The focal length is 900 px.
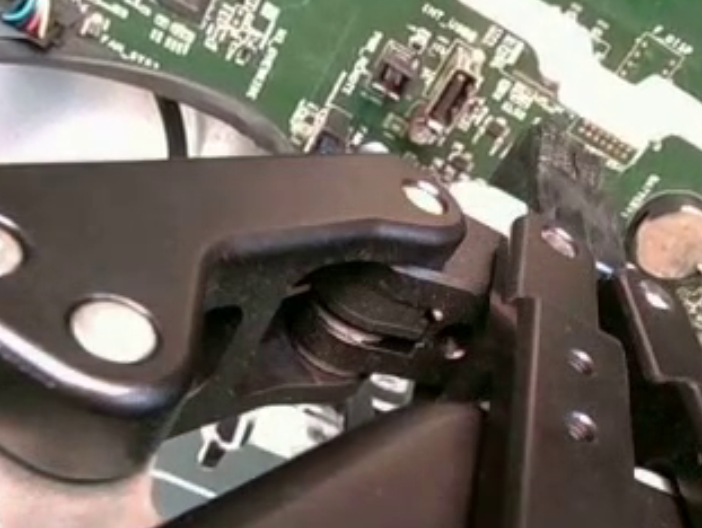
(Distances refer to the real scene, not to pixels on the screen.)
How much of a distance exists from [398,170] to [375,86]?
87 millimetres

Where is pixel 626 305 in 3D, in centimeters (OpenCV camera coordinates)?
(3.9, 0.6, 12.3)

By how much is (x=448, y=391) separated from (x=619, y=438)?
3.3 cm

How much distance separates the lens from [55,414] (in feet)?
0.24

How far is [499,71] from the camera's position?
0.20 metres

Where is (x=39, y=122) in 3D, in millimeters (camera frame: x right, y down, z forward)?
(-76, -35, 239)

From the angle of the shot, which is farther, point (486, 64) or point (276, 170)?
point (486, 64)

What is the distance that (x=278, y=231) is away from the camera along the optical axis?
0.322ft

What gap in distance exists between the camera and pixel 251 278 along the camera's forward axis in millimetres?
98

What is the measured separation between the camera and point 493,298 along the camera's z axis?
11.5 centimetres

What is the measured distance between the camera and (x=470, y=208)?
0.14m

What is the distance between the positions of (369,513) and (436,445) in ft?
0.04

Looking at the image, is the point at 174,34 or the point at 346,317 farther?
the point at 174,34

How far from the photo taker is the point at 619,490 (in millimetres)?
79

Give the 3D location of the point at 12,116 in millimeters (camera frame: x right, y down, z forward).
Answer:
(-83, -36, 238)

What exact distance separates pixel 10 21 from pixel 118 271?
4.99 inches

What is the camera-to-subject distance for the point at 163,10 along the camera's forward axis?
0.20 metres

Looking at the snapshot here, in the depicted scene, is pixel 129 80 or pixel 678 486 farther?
pixel 129 80

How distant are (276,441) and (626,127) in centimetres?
10.6

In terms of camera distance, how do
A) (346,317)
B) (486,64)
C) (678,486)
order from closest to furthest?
(678,486)
(346,317)
(486,64)

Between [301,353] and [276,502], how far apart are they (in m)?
0.05

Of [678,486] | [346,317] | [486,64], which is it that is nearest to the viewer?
[678,486]

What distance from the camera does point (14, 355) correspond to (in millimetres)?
71
